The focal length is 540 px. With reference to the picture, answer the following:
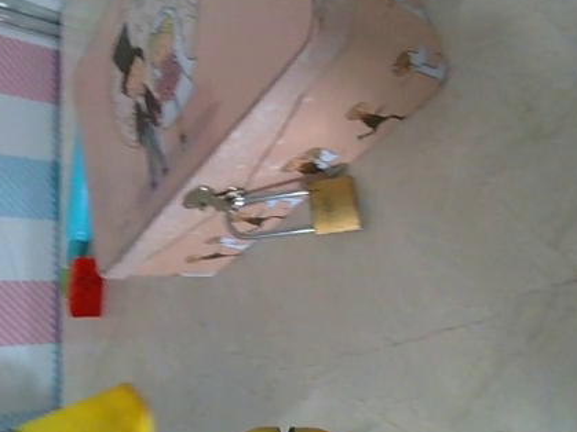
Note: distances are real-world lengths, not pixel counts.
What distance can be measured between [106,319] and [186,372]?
0.567 feet

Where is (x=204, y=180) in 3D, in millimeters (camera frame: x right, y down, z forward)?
(-43, -18, 280)

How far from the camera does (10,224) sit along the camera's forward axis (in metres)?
0.732

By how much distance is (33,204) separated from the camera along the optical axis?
29.86 inches

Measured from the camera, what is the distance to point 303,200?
13.31 inches

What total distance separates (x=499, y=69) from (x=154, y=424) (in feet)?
1.314

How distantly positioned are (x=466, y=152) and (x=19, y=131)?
696mm

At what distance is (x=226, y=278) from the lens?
1.303 ft

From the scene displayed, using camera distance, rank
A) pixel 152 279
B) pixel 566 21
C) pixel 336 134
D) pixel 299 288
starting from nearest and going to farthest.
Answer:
pixel 566 21, pixel 336 134, pixel 299 288, pixel 152 279

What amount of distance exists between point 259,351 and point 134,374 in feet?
0.660

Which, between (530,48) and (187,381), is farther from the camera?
(187,381)

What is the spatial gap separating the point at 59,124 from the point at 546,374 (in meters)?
0.765

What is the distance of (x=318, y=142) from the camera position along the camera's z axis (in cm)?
27.9

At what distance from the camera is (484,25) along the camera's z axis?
0.834 feet

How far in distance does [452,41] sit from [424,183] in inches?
2.70

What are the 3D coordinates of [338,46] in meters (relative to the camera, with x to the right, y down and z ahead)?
(0.020, -0.067, 0.221)

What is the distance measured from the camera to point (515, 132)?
237 millimetres

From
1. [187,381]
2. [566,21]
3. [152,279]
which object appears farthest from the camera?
[152,279]

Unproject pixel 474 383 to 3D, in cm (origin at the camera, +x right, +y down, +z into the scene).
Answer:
(8.4, 7.5, 23.9)

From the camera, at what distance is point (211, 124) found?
26.7 centimetres

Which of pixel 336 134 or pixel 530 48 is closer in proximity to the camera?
pixel 530 48

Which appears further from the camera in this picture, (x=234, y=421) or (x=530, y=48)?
(x=234, y=421)

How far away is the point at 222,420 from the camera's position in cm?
38.6
